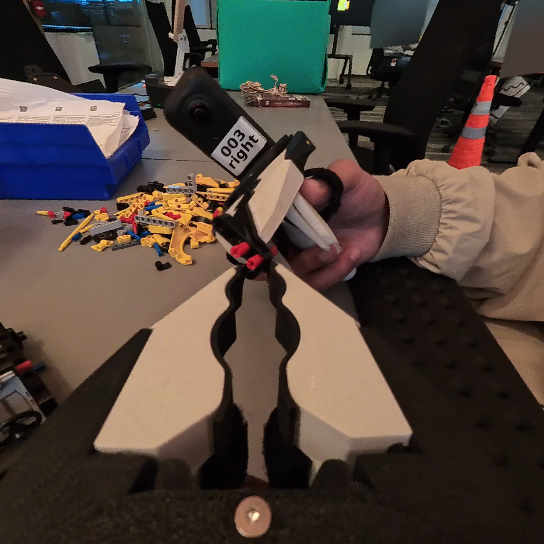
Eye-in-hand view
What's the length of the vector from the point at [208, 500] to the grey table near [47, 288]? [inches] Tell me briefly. The distance separating the point at [208, 500] and the grey table near [47, 288] is roughly 12.9 inches.
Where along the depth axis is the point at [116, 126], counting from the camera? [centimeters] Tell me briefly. The point at [116, 126] appears at a camera distance of 50.6 centimeters.
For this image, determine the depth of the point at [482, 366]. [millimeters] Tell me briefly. Looking through the camera, the point at [482, 366] is about 226 millimeters away.
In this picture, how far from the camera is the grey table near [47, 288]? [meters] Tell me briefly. The grey table near [47, 288] is at a depth of 0.300 meters.
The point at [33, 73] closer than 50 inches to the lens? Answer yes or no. Yes
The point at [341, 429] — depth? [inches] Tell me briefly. The z-distance from the camera to the point at [341, 429] is 2.5 inches.
